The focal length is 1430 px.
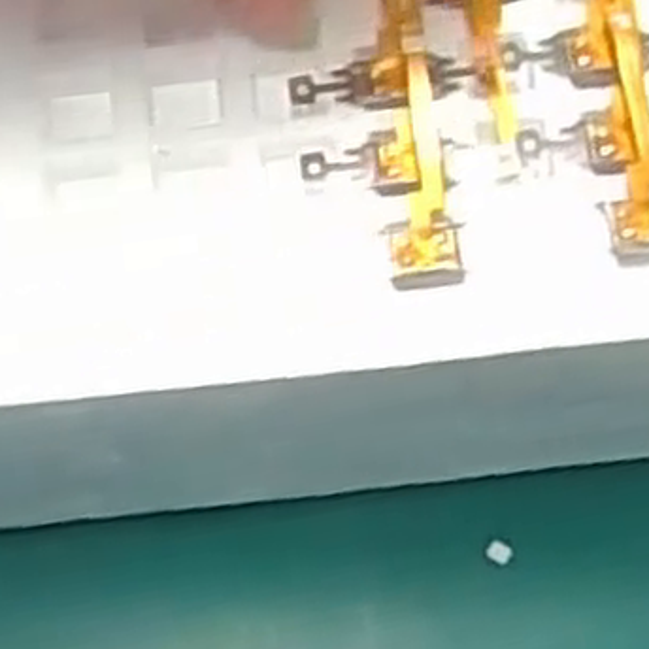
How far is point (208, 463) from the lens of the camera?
227 millimetres

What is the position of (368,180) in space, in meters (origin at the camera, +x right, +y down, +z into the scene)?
(0.007, -0.023, 0.231)

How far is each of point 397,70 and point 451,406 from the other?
58mm

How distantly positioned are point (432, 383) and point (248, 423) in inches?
1.12

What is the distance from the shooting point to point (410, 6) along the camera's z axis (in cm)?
24.2

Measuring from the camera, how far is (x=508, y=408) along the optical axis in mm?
223

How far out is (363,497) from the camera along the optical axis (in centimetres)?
25.0

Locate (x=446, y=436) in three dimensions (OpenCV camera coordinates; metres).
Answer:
(0.019, 0.018, 0.229)

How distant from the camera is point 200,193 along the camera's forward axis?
23.6cm

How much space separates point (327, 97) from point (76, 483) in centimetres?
7.5

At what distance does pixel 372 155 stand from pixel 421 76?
0.056ft

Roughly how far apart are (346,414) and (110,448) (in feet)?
0.120

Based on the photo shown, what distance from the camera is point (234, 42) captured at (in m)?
0.243

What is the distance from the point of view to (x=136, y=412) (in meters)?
0.207

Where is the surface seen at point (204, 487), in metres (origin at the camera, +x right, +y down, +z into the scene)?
(-0.020, 0.027, 0.238)

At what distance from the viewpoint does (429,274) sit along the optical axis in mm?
221

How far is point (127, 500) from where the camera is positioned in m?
0.240

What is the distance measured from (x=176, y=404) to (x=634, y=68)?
0.096 m
